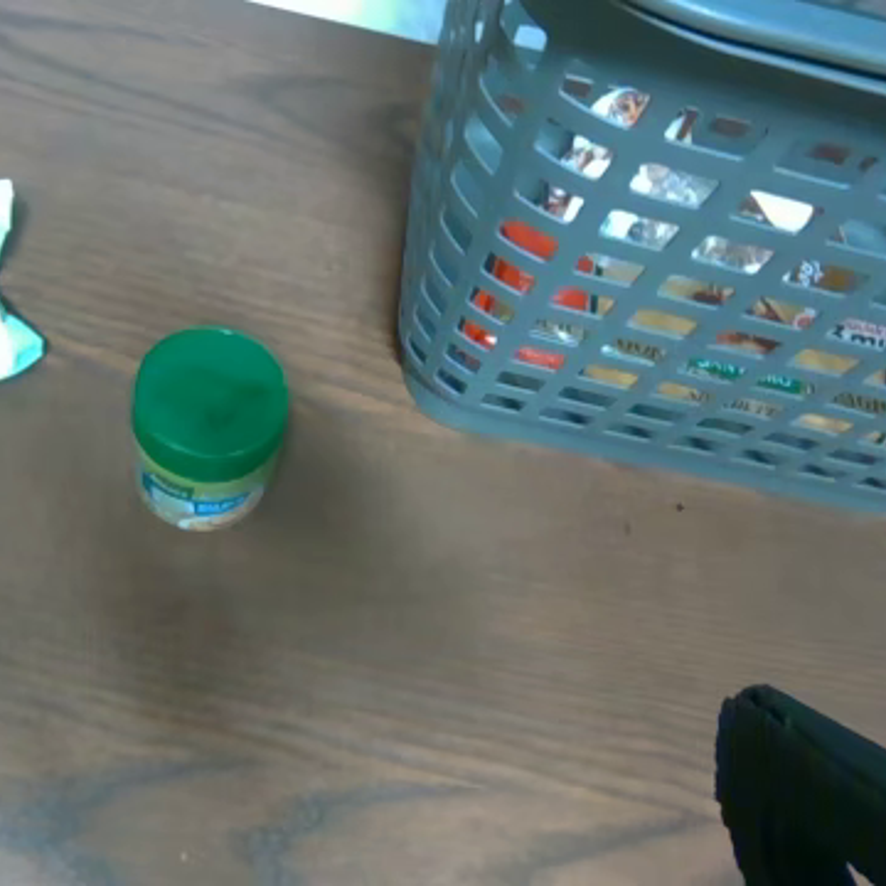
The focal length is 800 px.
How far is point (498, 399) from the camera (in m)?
0.42
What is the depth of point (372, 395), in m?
0.45
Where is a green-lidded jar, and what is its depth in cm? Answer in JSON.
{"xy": [210, 402], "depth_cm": 33.6}
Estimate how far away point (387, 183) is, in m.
0.54
